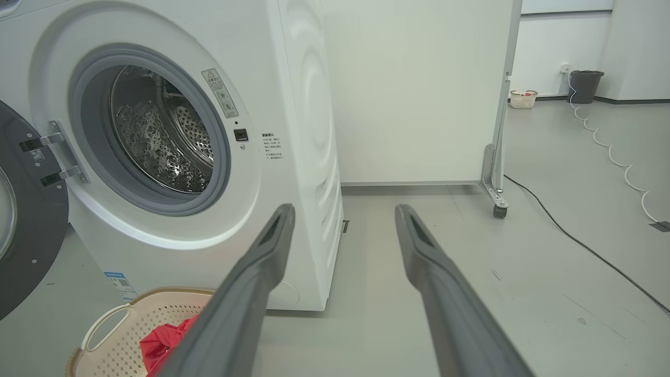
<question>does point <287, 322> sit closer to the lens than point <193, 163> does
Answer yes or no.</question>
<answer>yes</answer>
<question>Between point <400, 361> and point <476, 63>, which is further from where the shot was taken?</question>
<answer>Point <476, 63>, it's more distant.</answer>
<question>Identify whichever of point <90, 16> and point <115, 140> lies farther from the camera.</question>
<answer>Point <115, 140> is deeper.</answer>
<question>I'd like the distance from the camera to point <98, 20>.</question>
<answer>Roughly 361 millimetres from the viewpoint.</answer>
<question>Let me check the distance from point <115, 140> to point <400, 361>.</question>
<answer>Close to 770 millimetres.</answer>
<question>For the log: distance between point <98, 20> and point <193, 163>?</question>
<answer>488 millimetres or so.</answer>
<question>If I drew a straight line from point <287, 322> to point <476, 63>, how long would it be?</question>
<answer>It comes to 1004 millimetres.</answer>
